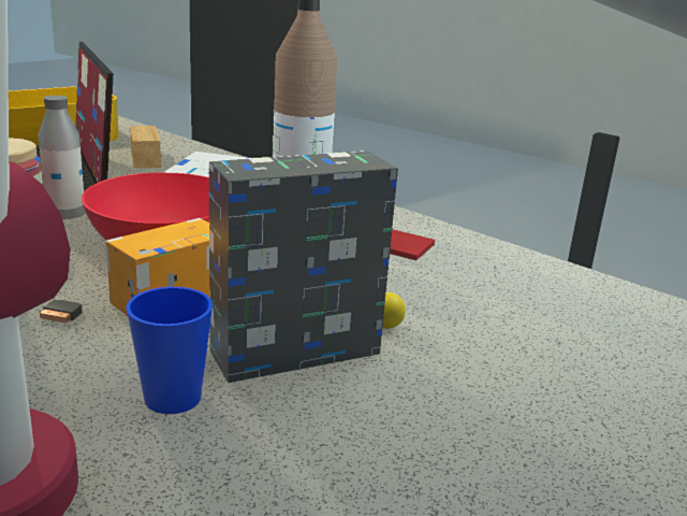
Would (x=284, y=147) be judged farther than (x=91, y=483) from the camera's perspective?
Yes

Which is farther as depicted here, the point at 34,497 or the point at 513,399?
the point at 513,399

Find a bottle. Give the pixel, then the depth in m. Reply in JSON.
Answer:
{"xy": [305, 87], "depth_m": 1.032}

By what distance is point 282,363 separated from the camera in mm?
721

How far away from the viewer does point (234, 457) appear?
0.60 meters

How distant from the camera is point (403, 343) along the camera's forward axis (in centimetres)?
79.4

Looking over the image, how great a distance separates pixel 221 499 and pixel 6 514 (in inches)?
5.88

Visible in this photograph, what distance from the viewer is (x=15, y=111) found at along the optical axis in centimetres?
131.0

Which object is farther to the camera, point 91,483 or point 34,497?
point 91,483

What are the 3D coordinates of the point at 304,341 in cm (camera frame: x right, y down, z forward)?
(-3.8, 8.1, 72.1)

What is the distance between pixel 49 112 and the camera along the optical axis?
1.00 metres

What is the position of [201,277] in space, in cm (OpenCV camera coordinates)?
(-15.9, 2.2, 83.0)

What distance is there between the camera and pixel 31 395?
664 mm

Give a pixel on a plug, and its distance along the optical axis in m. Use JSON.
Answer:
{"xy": [61, 311], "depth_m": 0.788}

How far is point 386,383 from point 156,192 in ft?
1.61

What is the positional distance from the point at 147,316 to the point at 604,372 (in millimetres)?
459

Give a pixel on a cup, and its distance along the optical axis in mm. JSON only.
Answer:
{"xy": [171, 345], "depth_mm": 615}

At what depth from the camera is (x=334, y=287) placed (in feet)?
2.33

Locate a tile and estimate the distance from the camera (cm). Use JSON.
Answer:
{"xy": [409, 245], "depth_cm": 102.5}

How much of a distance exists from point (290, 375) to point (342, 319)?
0.07 metres

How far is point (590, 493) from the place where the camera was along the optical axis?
59.4cm
